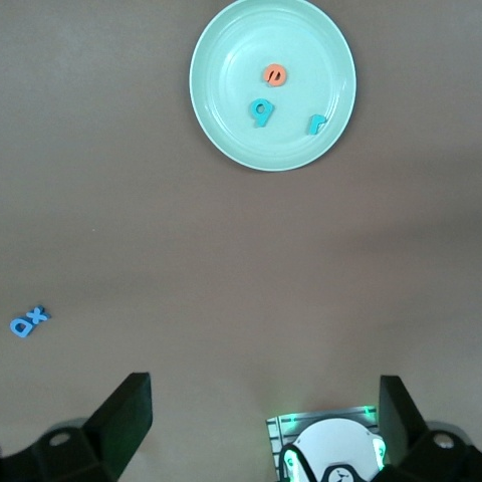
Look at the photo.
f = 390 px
Question: State whether the blue plate at (255, 34) appears left or right of the gripper.
Answer: left

Question: how far is the blue plate at (255, 34) off the gripper line vertically in the hand cam
A rough figure will do. Don't use digits.
Answer: up by twenty-seven centimetres

Question: How far forward is the blue plate at (255, 34), measured from the fingertips along where the gripper points? A rough figure will do. Don't use digits.
Answer: thirty-three centimetres

